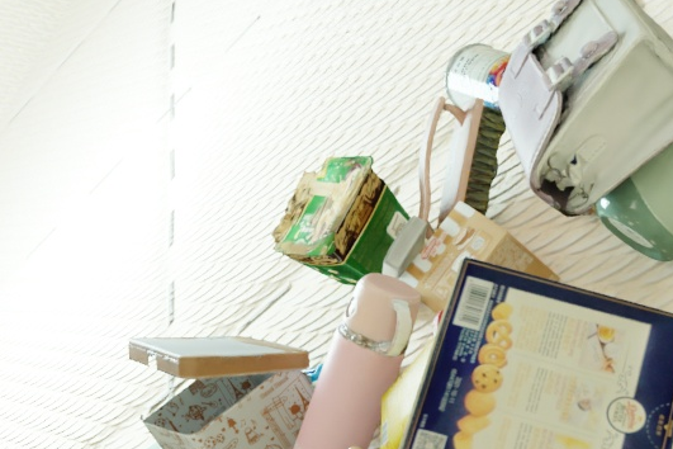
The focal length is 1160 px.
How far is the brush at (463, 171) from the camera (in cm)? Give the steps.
Opposite edges: (454, 103), (431, 229)
Physical span across the line of sight ≈ 12.4 cm
Span in pixels = √((454 - 431)² + (229 - 103)²) = 128 px
Depth = focal length · physical span / span in pixels = 1160 · 12.4 / 128 = 112.4 cm
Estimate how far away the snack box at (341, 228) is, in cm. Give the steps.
Opposite edges: (373, 159), (316, 270)
Physical span across the line of sight ≈ 13.0 cm
Span in pixels = √((373 - 316)² + (270 - 159)²) = 125 px
Depth = focal length · physical span / span in pixels = 1160 · 13.0 / 125 = 120.6 cm
